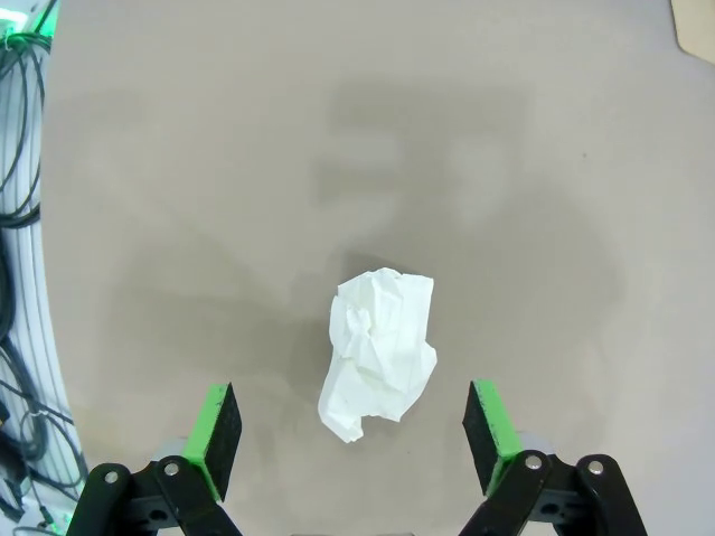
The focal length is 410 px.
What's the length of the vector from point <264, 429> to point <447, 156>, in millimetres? 153mm
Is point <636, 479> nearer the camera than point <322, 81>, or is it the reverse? point <322, 81>
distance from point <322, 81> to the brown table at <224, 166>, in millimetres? 55mm
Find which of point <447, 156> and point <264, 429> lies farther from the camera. point <264, 429>
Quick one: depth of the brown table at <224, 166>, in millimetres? 164mm
